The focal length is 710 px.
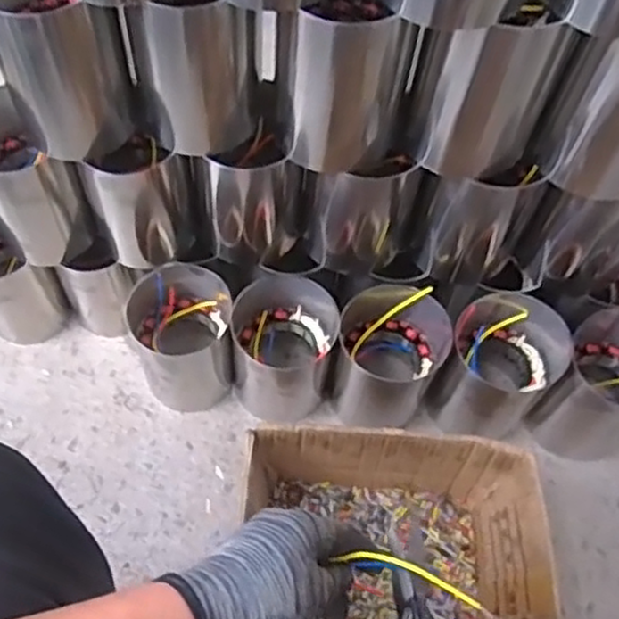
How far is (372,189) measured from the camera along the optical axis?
2.524ft

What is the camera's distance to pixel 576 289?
870 mm

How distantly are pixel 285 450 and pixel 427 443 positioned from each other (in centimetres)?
15.3

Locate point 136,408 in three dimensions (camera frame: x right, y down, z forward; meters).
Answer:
(-0.228, 0.130, 0.910)

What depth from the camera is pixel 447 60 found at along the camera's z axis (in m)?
0.651

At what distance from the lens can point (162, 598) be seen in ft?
1.260

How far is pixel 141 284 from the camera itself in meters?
0.836

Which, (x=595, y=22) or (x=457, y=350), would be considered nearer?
(x=595, y=22)

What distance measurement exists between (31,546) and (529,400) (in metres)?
0.612

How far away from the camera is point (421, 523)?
32.93 inches

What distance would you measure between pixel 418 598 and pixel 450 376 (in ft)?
1.337

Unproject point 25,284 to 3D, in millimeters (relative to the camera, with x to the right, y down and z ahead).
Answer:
(-363, -33, 880)

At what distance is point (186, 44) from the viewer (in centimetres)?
63.9

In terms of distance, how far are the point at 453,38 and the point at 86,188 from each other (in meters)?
0.384

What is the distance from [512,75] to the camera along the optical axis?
65.0cm

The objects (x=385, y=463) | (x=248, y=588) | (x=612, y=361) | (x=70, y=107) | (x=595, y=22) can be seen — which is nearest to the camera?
(x=248, y=588)

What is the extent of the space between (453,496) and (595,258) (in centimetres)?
30.6

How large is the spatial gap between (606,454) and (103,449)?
0.625 metres

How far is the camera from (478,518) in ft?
2.731

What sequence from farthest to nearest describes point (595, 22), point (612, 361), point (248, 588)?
point (612, 361), point (595, 22), point (248, 588)

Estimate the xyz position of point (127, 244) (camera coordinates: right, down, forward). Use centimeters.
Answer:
(-21.5, -7.5, 83.1)

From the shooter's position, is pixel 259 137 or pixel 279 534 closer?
pixel 279 534

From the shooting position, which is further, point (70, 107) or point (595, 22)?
point (70, 107)
